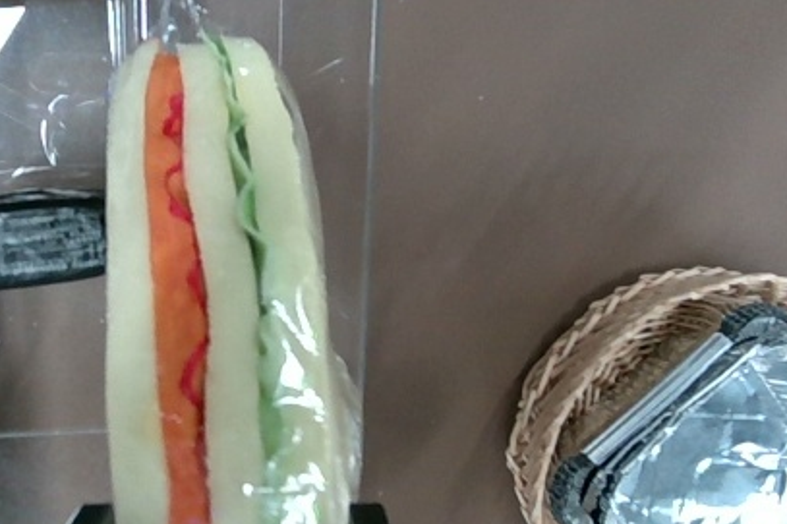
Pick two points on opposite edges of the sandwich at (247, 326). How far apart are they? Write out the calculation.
Actual span ≈ 5.2 cm
Opposite edges: (106, 337), (326, 320)
Span in the image = √((326 − 106)² + (337 − 320)²) = 221 px
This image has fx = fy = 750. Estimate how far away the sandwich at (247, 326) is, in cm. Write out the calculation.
Distance from the camera = focal length × actual span / span in the image = 750 × 5.2 / 221 = 17.6 cm
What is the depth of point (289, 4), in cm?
37.0
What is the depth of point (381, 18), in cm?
37.9
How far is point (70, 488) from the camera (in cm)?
41.5
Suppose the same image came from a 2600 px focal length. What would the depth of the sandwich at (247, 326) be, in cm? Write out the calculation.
Distance from the camera = focal length × actual span / span in the image = 2600 × 5.2 / 221 = 61.2 cm
